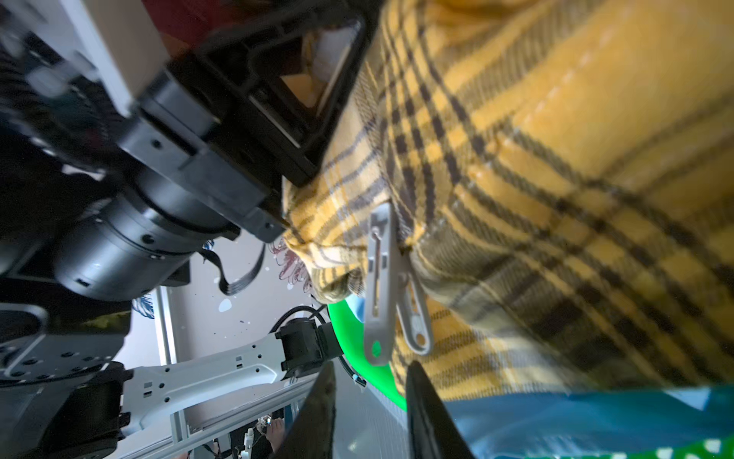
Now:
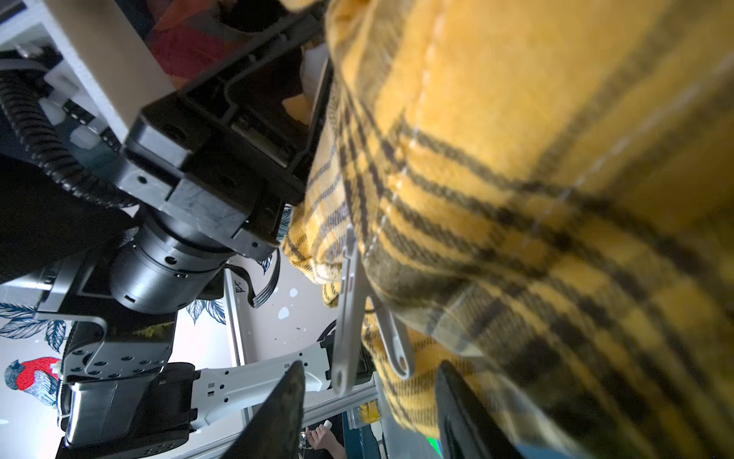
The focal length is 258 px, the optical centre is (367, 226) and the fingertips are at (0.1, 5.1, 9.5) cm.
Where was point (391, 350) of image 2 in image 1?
[407, 327]
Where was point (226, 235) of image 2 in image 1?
[240, 213]
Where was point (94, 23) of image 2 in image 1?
out of view
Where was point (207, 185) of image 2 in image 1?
[229, 158]
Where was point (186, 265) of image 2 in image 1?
[165, 245]
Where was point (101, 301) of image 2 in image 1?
[41, 286]
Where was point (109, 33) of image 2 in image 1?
out of view
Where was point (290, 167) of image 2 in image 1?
[303, 148]
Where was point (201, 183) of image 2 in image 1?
[224, 155]
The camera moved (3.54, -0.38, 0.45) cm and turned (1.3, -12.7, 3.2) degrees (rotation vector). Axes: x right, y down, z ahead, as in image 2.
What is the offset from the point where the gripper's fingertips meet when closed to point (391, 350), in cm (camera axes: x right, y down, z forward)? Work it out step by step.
Match in image 1: (407, 327)
Lens distortion: small
With the camera's turn undone = (407, 327) rotated by (-1.3, 12.7, -3.2) degrees = (476, 336)
Disparity in x = 476 - 391 = 85 px
Pixels from centre = 476 - 367 = 109 px
Depth = (focal length * move right - pixels from centre * move ahead) / disparity = (258 * 3.54 - 109 * 0.45) / 85 = (913.32 - 49.05) / 85 = 864.27 / 85 = 10.2 cm
Right of the camera: about 0.9 cm
Down from the camera: about 4.6 cm
Offset = (right, down, depth) - fingertips = (0.9, 4.6, 10.2) - (0.1, 5.1, 9.5) = (0.8, -0.5, 0.7) cm
Would the fingertips close on that exact spot? maybe
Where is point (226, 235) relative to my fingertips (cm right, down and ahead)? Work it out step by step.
Match in image 1: (240, 213)
Lens distortion: small
With the camera's turn undone = (240, 213) rotated by (-1.3, 12.7, -3.2) degrees = (305, 225)
Disparity in x = 305 - 226 = 79 px
Pixels from centre = 305 - 367 = -62 px
Depth = (focal length * move right - pixels from centre * move ahead) / disparity = (258 * 3.54 - (-62) * 0.45) / 79 = (913.32 - (-27.9)) / 79 = 941.22 / 79 = 11.9 cm
Right of the camera = (x - centre x) * depth / focal length = (226 - 367) * 11.9 / 258 = -6.5 cm
Down from the camera = (y - centre y) * depth / focal length = (235 - 226) * 11.9 / 258 = 0.4 cm
Offset = (right, down, depth) - fingertips = (-6.5, 0.4, 11.9) - (0.1, 5.1, 9.5) = (-6.6, -4.7, 2.4) cm
Would the fingertips close on that exact spot? no
